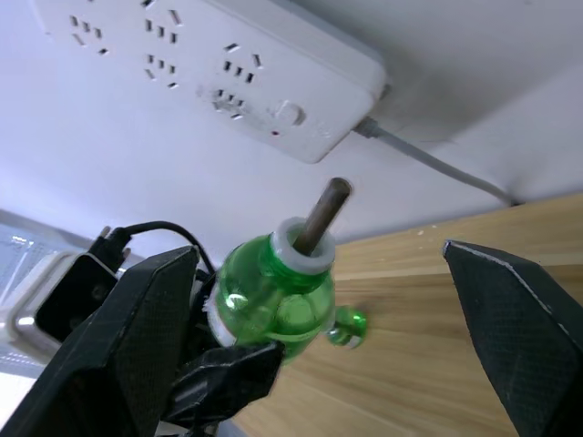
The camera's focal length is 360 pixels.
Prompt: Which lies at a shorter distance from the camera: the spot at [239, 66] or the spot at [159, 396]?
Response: The spot at [159, 396].

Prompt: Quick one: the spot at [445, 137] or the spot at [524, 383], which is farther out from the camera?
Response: The spot at [445, 137].

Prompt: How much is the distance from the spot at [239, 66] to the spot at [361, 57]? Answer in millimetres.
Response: 65 mm.

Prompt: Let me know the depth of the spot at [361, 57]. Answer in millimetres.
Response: 178 mm.

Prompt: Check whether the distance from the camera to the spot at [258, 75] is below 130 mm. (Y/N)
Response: N.

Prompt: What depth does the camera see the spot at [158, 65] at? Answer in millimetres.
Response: 209 mm.

